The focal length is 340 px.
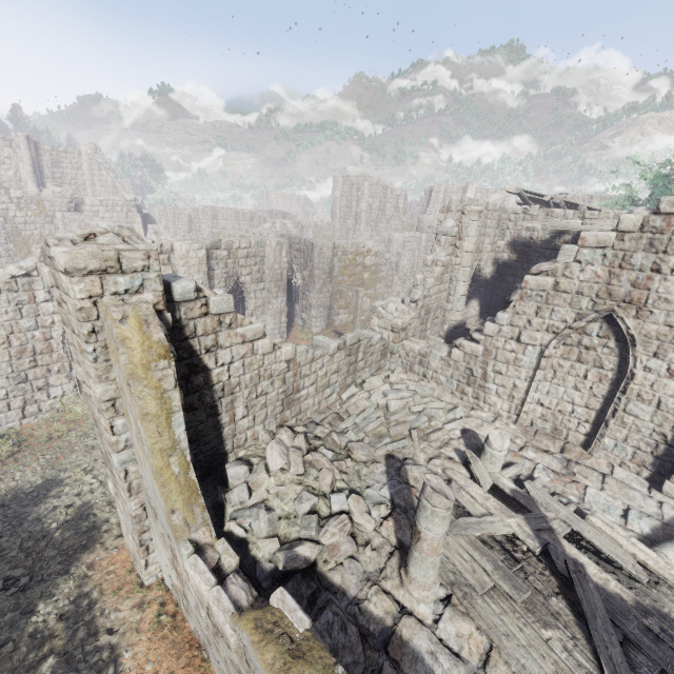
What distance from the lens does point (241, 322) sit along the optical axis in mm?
7777

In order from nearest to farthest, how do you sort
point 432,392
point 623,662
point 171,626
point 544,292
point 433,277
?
point 623,662 < point 171,626 < point 544,292 < point 432,392 < point 433,277

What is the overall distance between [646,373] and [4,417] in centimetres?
2036

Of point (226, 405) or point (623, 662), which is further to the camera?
point (226, 405)

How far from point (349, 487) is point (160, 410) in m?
4.66

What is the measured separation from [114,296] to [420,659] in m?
7.42

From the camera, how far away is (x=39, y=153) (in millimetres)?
31734

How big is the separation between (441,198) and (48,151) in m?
43.6

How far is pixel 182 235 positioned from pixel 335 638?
86.5 feet

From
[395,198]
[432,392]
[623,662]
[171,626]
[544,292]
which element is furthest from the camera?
[395,198]

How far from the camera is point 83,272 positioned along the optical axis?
507 cm

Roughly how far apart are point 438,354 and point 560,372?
377cm

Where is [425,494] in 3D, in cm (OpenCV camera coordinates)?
(144, 254, 545)

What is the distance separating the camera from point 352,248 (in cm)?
2344

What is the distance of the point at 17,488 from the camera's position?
389 inches

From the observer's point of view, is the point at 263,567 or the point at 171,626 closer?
the point at 263,567

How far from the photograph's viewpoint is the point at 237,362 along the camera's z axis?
800 cm

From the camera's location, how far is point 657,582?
6152 millimetres

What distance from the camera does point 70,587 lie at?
291 inches

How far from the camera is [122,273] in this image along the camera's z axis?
5.45 meters

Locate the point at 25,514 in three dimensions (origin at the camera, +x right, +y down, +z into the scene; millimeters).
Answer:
(-8376, 4776, 9070)

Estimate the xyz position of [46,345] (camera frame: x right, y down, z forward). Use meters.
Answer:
(-10.80, 0.33, 12.54)

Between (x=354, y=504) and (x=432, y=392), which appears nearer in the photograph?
(x=354, y=504)
